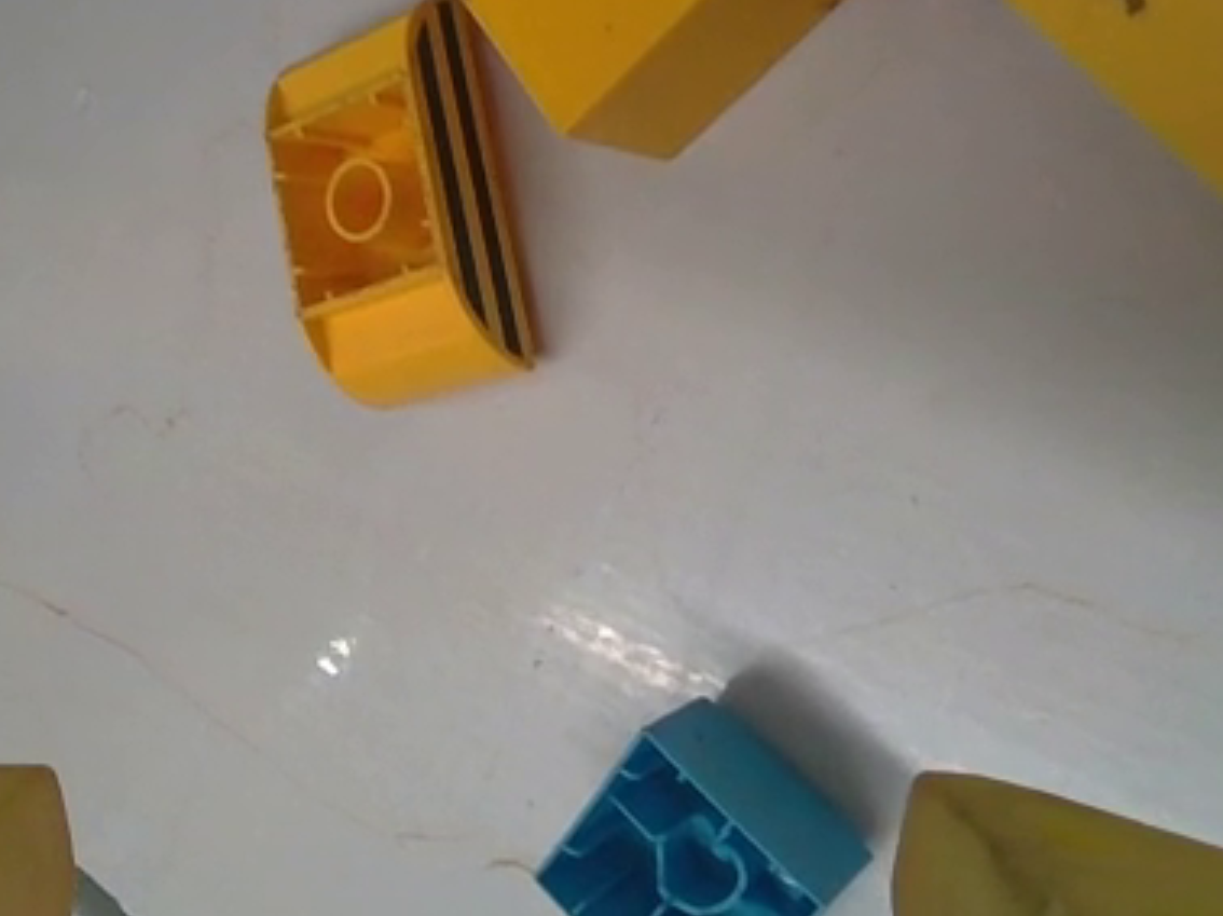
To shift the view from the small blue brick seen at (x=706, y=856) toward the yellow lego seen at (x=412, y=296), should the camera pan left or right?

left

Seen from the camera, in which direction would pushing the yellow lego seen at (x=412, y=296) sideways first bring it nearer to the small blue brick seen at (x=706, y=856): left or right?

right

